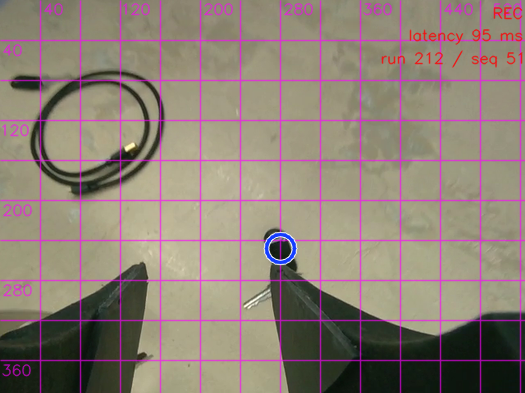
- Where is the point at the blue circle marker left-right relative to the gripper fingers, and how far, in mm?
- 66 mm right.
